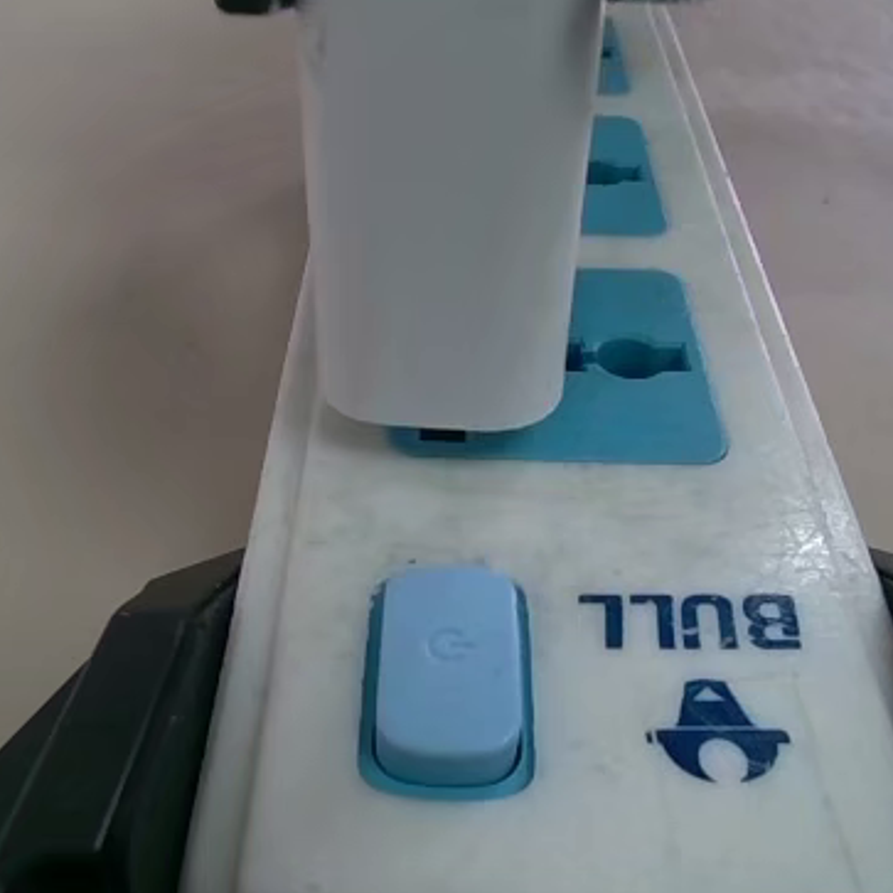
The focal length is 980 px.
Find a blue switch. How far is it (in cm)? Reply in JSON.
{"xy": [448, 694], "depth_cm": 7.3}
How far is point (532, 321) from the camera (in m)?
0.084
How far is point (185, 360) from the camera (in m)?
0.162
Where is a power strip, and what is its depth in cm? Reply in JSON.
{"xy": [731, 857], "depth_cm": 6.8}
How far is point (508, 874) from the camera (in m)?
0.067
